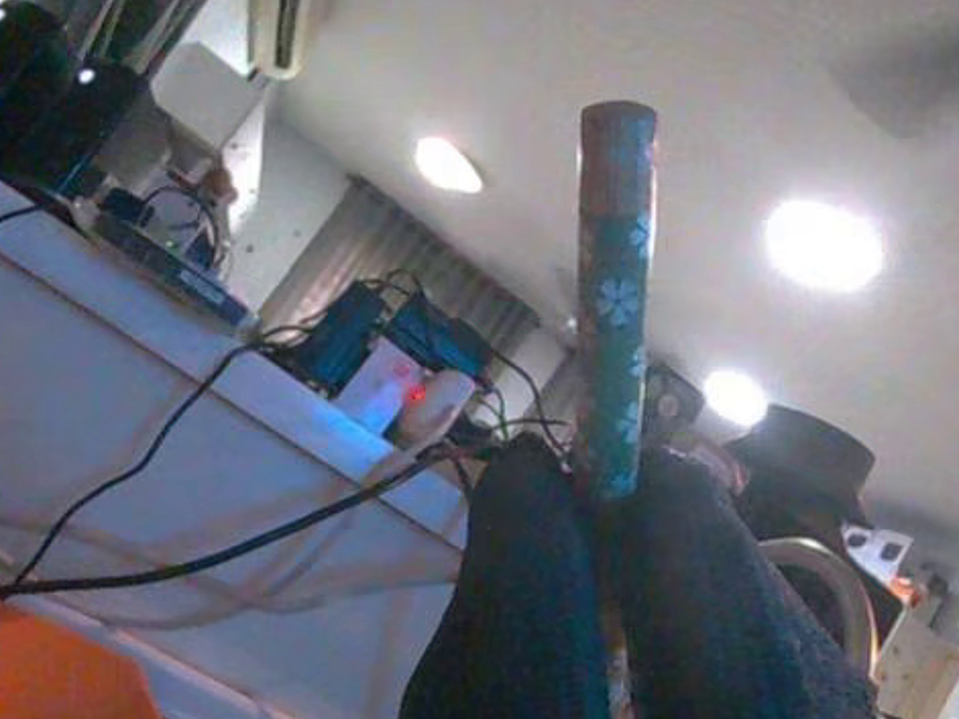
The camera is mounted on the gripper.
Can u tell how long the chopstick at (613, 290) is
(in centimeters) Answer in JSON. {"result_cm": 4}
